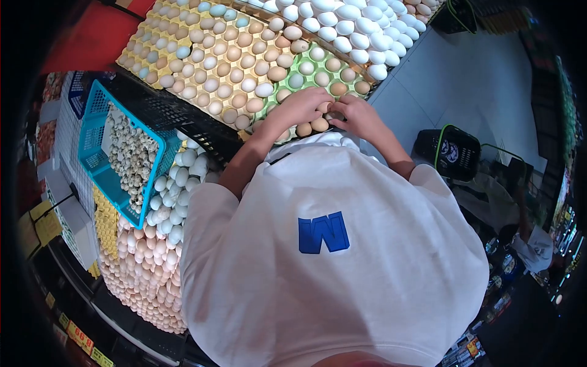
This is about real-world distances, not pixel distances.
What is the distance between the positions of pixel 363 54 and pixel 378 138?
230 mm

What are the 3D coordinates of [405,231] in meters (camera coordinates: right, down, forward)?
(0.106, 0.045, 0.169)

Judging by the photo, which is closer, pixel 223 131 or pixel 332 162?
pixel 332 162

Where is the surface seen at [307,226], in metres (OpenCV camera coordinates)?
(0.005, 0.043, 0.209)

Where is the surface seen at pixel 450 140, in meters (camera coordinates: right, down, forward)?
(1.244, -0.400, 1.175)

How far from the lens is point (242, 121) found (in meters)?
0.42

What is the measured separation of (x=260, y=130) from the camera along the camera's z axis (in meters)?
0.35

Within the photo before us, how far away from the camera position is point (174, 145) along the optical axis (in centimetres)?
45.9

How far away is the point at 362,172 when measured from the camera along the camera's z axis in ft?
0.79

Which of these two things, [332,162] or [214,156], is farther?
[214,156]

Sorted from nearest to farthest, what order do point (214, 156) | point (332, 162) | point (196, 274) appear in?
point (196, 274) → point (332, 162) → point (214, 156)

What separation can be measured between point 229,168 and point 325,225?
0.24 meters

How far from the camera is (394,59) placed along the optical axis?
1.135 feet

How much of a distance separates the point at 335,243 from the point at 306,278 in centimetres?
4.9

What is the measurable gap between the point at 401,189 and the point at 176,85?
1.832 feet

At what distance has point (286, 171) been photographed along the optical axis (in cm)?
32.7

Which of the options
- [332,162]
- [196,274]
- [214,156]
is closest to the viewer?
[196,274]

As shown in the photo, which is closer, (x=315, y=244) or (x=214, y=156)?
(x=315, y=244)

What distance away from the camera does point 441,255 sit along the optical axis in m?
0.13

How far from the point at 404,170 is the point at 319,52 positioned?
1.159 feet

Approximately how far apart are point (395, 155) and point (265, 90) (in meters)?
0.33

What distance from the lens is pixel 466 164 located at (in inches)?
43.86

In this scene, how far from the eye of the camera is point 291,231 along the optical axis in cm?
19.7
